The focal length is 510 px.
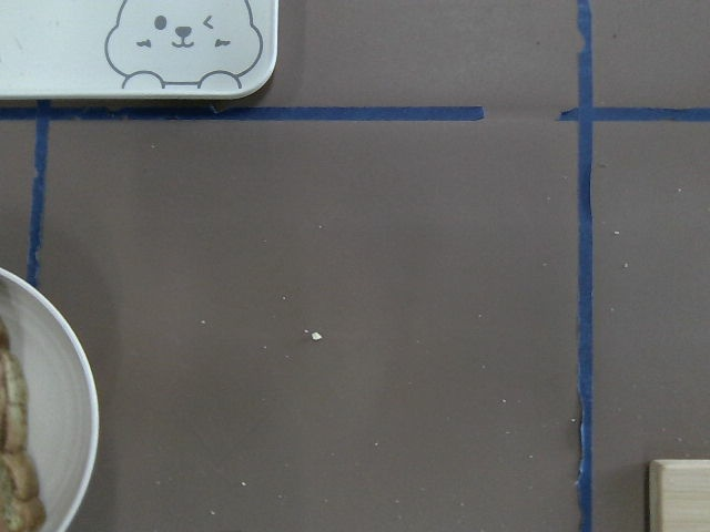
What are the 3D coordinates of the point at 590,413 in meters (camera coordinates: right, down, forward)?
(0.162, 0.104, 0.355)

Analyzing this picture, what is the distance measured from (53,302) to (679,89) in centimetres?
47.6

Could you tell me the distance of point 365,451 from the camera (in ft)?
1.178

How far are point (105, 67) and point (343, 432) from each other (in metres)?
0.318

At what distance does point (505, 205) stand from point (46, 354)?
1.111ft

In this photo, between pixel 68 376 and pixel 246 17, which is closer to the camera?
pixel 68 376

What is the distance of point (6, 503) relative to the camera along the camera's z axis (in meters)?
0.324

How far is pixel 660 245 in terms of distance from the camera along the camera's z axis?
14.20 inches

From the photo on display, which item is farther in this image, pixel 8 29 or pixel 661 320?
pixel 8 29

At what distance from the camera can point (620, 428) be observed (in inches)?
13.93

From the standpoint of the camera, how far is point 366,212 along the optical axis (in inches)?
14.51

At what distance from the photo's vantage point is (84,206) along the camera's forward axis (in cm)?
37.5

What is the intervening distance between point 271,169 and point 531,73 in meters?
0.201

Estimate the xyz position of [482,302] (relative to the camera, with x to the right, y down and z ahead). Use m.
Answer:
(0.089, 0.027, 0.362)

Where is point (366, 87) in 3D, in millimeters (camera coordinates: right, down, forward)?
(7, -129, 374)

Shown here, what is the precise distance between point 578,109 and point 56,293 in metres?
0.400

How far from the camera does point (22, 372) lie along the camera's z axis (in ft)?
1.172

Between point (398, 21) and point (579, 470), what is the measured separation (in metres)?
0.344

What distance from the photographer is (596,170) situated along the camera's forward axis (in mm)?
365

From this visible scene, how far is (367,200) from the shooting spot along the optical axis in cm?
36.9
